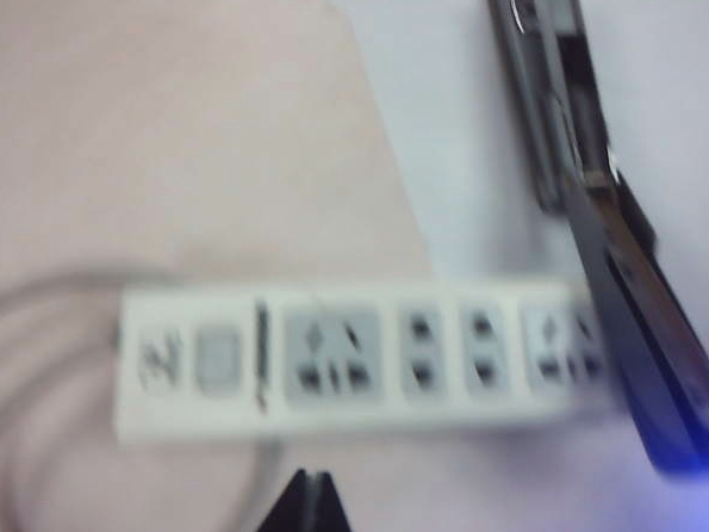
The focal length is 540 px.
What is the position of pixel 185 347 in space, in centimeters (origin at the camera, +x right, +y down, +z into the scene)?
(-5.8, 2.8, 18.8)

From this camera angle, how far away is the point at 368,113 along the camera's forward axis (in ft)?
0.84

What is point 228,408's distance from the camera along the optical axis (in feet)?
0.61

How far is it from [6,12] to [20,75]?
0.117ft

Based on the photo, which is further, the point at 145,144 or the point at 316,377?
the point at 145,144

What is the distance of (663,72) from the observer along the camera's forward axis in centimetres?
26.7

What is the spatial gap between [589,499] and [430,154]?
0.16m

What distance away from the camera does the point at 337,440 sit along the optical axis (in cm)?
22.5

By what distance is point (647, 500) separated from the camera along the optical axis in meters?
0.22

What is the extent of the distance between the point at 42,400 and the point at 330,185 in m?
0.15

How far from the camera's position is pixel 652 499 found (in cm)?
22.4

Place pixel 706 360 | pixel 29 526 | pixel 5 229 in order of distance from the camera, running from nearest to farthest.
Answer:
pixel 706 360 < pixel 29 526 < pixel 5 229

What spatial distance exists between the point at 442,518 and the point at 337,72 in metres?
0.20

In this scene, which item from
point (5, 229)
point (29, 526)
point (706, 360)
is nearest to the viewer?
point (706, 360)

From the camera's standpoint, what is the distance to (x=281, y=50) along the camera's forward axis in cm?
26.2

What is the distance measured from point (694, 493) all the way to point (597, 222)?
0.411ft

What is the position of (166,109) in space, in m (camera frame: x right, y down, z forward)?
(-0.087, -0.073, 0.253)

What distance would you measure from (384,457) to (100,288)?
0.457 feet

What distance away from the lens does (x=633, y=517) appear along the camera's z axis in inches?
8.77

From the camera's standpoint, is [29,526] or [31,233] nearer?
[29,526]

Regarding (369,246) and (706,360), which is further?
(369,246)

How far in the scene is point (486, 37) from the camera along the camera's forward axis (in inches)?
10.52

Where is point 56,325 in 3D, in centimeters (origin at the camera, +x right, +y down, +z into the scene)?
(-12.4, 2.5, 23.0)
